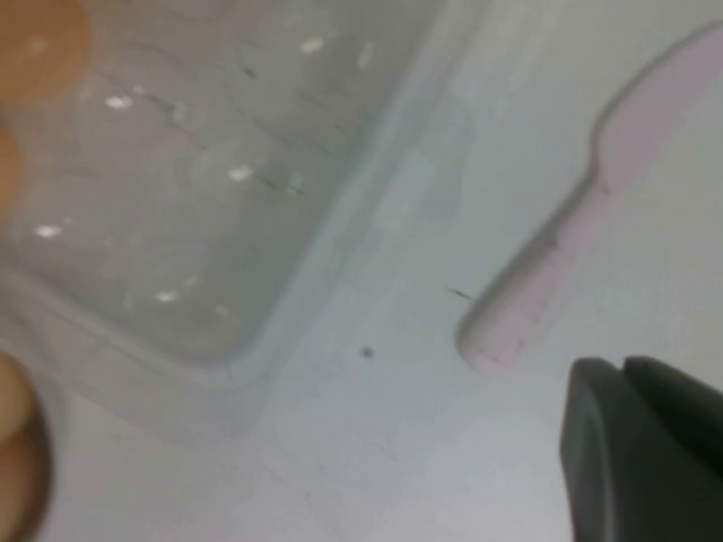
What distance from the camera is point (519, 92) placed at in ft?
0.92

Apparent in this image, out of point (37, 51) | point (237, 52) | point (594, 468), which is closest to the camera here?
point (594, 468)

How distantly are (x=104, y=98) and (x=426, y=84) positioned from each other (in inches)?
5.00

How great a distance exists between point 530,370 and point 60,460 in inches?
7.95

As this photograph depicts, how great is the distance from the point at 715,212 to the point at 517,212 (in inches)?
3.30

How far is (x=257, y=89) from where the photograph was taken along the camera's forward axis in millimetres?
271

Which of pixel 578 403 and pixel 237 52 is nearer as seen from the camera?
pixel 578 403

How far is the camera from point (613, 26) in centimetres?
28.0

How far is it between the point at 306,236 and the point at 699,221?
0.17 m

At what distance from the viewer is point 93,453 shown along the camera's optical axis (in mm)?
289

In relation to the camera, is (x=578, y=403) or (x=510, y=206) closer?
(x=578, y=403)

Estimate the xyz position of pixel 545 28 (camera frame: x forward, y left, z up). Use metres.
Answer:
(0.278, -0.078, 0.101)

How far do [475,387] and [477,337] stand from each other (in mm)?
23

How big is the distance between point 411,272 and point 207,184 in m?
0.09

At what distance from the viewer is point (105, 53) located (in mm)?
265

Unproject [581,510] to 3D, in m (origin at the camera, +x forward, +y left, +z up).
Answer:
(0.110, -0.036, -0.037)

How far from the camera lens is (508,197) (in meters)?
0.28

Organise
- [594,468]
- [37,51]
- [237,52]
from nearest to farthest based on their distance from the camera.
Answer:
[594,468], [37,51], [237,52]

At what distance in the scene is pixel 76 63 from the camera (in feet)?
0.81

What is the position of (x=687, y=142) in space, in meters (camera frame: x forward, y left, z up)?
(0.287, -0.139, 0.057)

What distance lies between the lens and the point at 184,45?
26.7cm

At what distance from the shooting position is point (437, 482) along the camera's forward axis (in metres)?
0.30

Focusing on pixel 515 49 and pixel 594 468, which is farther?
pixel 515 49
